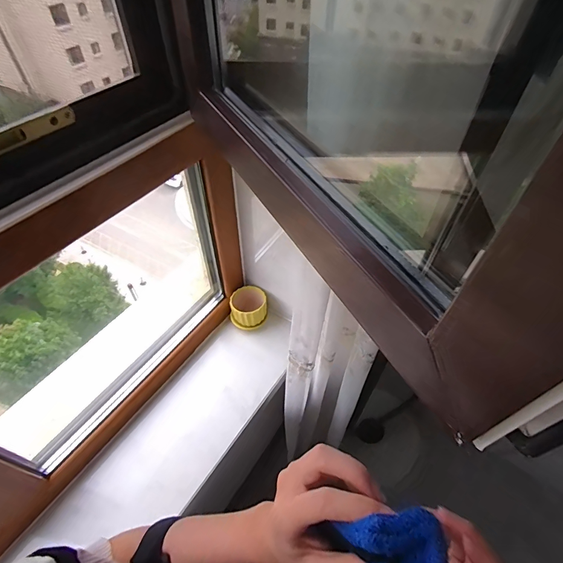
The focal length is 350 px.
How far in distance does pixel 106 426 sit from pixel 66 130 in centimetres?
53.3

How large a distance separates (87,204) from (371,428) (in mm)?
1265

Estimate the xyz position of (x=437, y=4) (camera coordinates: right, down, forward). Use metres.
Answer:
(0.121, -0.215, 0.272)

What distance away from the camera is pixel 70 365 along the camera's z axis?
84.9cm

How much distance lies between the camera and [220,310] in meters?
0.855

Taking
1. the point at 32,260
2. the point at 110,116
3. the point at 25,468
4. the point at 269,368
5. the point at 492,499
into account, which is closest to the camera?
the point at 32,260

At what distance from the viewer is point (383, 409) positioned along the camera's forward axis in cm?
132.1

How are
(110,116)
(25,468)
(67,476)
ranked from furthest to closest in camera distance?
(67,476) → (25,468) → (110,116)

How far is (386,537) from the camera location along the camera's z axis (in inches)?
6.92

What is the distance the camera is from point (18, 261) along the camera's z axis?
39.2 centimetres

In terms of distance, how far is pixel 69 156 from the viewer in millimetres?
439

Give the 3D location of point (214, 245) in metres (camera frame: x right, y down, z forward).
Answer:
(-0.142, -0.077, 0.748)

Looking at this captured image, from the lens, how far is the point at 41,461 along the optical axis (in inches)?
24.42

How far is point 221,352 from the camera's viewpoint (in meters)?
0.861

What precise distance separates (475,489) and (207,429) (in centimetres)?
128.1

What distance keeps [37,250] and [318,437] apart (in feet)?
2.946

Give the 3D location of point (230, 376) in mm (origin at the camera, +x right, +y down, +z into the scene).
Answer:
(-119, 222, 819)

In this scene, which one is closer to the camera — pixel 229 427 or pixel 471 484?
pixel 229 427

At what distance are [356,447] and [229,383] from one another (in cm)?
78.8

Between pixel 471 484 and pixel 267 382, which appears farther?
pixel 471 484

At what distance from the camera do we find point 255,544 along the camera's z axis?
256 millimetres

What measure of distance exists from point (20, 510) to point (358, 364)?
629 millimetres

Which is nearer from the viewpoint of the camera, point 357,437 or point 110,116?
point 110,116
